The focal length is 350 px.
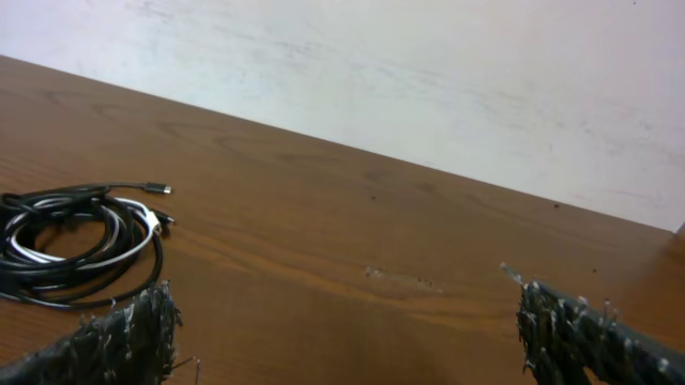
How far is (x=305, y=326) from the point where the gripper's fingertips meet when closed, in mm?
204

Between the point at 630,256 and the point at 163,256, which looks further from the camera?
the point at 630,256

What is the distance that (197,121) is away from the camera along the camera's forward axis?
571 millimetres

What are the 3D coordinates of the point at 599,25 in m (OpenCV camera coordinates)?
(0.363, -0.231, 0.479)

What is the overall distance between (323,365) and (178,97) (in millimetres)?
544

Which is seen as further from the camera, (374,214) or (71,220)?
(374,214)

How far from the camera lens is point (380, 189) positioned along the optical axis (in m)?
0.505

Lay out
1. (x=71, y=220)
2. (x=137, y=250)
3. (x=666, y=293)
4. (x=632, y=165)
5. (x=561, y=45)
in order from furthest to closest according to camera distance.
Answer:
(x=632, y=165)
(x=561, y=45)
(x=666, y=293)
(x=71, y=220)
(x=137, y=250)

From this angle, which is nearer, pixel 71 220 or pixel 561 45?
pixel 71 220

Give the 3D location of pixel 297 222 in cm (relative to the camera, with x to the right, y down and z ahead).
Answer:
(-4.8, 3.7, 39.8)

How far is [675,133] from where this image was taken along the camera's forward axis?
20.87 inches

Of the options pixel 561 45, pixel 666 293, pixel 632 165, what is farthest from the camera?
pixel 632 165

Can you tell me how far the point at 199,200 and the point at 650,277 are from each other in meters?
0.590

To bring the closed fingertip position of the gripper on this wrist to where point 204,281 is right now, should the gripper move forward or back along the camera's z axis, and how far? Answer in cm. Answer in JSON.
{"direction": "forward", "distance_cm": 20.4}

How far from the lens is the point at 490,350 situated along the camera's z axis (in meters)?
0.301

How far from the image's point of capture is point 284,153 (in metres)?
0.540

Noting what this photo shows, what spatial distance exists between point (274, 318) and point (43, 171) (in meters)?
0.314

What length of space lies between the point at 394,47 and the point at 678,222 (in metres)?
0.577

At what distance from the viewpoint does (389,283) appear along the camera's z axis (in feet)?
1.134

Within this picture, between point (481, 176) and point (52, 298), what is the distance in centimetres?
59.0

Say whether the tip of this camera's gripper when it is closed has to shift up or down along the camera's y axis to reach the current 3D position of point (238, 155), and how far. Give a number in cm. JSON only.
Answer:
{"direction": "up", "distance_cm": 8.6}

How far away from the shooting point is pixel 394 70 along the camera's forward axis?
1.786 feet

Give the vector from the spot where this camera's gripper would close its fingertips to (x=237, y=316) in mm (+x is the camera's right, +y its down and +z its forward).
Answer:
(-82, 65, 182)

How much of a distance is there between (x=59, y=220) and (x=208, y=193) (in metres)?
0.142

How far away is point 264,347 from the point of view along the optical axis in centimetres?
25.9

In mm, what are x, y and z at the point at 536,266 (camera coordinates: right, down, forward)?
(243, 94, 426)

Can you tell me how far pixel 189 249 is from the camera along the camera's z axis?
12.87 inches
